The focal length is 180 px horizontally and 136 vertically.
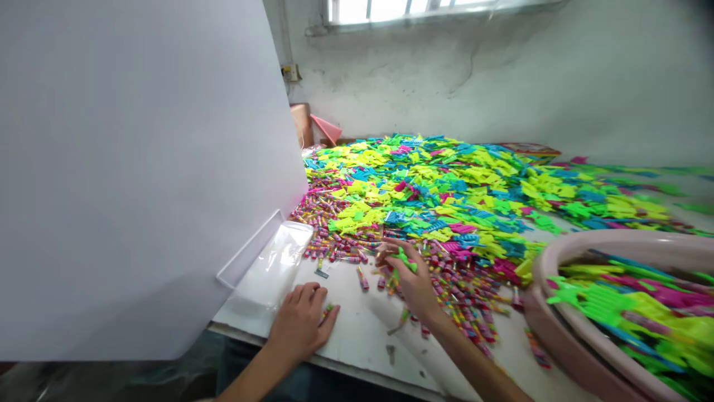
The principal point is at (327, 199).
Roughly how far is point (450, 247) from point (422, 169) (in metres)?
0.444

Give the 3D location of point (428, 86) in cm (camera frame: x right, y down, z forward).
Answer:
(49.1, -72.9, 85.1)

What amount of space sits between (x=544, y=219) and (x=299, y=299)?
775 millimetres

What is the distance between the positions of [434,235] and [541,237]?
0.323 meters

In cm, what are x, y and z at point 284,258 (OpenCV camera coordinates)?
(-10.0, 18.3, 41.1)

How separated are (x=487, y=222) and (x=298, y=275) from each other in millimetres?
558

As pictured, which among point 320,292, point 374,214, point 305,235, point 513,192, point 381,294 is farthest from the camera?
point 513,192

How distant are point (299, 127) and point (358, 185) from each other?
0.541m

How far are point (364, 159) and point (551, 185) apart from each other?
2.171 ft

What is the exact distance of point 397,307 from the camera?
337mm

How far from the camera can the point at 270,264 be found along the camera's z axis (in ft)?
1.300

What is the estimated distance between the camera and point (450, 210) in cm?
55.4

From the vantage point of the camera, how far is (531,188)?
0.613m

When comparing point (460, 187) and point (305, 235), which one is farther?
point (460, 187)

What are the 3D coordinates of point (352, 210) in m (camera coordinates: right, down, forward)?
(0.078, 0.045, 0.551)

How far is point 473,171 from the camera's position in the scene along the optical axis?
0.661 metres

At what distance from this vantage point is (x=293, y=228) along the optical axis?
490mm

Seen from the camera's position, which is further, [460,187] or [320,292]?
[460,187]

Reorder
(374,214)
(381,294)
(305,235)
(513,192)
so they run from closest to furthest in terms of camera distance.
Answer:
(381,294), (305,235), (374,214), (513,192)

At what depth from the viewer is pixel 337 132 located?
99.5cm

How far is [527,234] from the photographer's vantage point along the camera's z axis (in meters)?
0.512

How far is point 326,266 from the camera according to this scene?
0.420 m
